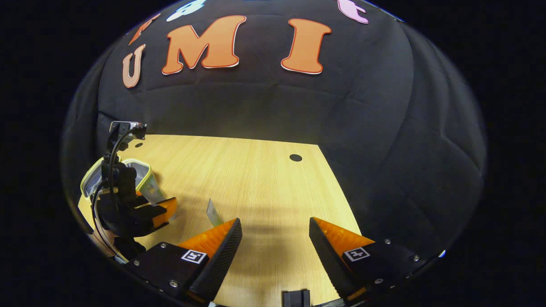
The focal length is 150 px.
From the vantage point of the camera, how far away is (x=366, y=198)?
63.9cm

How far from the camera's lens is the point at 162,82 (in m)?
0.41

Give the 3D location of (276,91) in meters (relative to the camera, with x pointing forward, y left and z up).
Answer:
(0.509, -0.014, 0.271)

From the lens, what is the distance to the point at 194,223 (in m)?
0.28

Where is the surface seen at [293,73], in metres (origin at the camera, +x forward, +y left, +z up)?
(0.457, -0.077, 0.335)

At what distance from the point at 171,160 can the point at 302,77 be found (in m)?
0.62

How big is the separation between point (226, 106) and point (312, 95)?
34.9 centimetres

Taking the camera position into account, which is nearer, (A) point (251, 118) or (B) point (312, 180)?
(B) point (312, 180)

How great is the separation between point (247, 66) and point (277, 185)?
0.48 m

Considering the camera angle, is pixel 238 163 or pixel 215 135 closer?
pixel 238 163

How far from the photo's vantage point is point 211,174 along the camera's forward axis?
0.45 m

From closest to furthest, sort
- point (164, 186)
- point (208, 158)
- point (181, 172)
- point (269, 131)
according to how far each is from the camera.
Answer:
point (164, 186) < point (181, 172) < point (208, 158) < point (269, 131)

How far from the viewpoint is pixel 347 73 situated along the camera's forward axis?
43.8 cm

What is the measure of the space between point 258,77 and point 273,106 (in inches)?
5.86

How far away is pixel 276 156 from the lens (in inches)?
22.73

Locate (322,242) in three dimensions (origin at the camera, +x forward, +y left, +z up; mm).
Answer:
(93, -42, -82)

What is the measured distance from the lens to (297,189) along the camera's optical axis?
434mm

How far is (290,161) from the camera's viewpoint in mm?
562

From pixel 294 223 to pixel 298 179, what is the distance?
18.4 cm

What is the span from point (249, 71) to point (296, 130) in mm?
354

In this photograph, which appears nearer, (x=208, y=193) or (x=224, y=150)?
(x=208, y=193)

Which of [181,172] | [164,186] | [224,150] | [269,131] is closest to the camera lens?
[164,186]

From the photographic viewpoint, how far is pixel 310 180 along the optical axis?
478mm
